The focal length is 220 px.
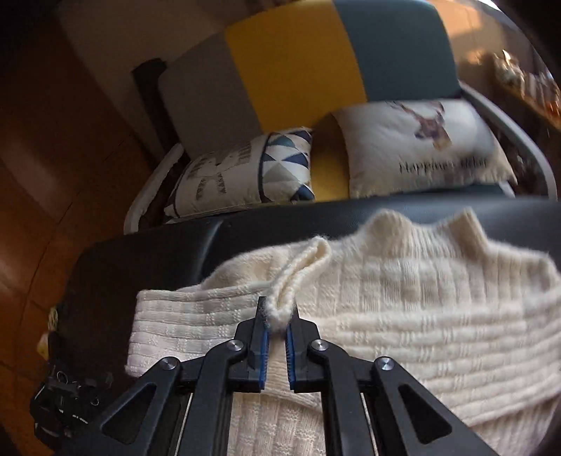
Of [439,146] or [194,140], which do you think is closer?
[439,146]

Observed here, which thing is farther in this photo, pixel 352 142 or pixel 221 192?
pixel 221 192

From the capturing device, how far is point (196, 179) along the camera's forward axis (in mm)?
739

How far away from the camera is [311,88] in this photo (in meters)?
0.533

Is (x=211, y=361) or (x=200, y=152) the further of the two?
(x=200, y=152)

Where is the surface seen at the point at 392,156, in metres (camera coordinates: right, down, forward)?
(0.263, -0.199, 0.409)

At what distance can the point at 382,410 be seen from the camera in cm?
5.0

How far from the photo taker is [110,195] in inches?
32.71

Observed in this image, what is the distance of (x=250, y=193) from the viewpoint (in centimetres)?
56.6

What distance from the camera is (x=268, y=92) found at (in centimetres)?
56.6

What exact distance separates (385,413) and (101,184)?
1211mm

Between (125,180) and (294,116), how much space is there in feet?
2.875

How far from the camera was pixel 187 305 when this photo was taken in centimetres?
17.0

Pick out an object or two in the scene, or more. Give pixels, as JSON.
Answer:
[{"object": "cream cable-knit sweater", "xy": [403, 301]}, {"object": "black padded table", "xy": [147, 259]}]

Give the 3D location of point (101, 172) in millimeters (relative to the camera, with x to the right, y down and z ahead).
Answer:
(-862, -356, 761)

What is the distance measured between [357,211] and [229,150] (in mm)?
638

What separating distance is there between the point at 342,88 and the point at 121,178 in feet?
3.468

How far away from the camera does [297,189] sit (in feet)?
1.677
